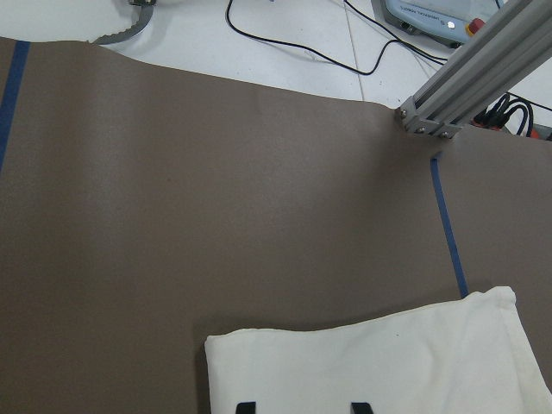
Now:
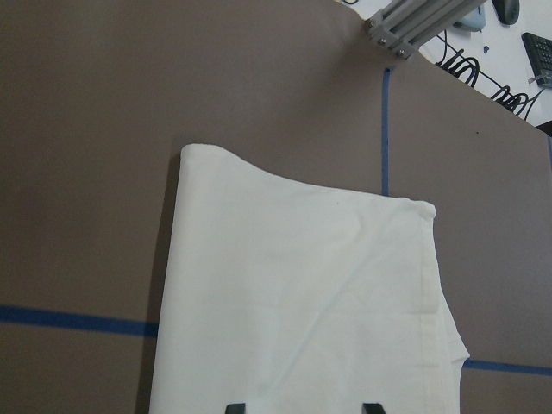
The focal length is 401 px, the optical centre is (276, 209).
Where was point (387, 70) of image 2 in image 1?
[434, 159]
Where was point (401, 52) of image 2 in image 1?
[444, 134]
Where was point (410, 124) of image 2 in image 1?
[475, 213]
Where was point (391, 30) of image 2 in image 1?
[428, 118]
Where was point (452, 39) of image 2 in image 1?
hidden
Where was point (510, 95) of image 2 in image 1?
out of view
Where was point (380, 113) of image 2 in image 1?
[438, 214]
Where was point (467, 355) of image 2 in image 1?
out of view
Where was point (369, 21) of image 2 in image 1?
[400, 111]
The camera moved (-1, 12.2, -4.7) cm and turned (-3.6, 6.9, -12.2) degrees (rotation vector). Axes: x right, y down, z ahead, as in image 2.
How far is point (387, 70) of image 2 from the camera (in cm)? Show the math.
Same point in image 1: (434, 159)
Lens distortion: small
Corrected for the turn = (434, 159) rotated by (3.6, -6.9, 12.2) degrees = (391, 164)
Shift in y = 164 − 70 = 94 px
Pixels from centre = 164 − 209 = -45 px
Depth = (focal length × move down − pixels from centre × move ahead) / shift = (401 × 12.2 − (-45) × (-4.7)) / 94 = (4892.2 − 211.5) / 94 = 4680.7 / 94 = 49.8 cm
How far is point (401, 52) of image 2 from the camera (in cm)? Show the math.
Same point in image 1: (444, 134)
Lens distortion: small
Corrected for the turn = (444, 134) rotated by (3.6, -6.9, 12.2) degrees = (406, 143)
Shift in y = 143 − 52 = 91 px
Pixels from centre = 143 − 209 = -66 px
Depth = (focal length × move down − pixels from centre × move ahead) / shift = (401 × 12.2 − (-66) × (-4.7)) / 91 = (4892.2 − 310.2) / 91 = 4582 / 91 = 50.4 cm
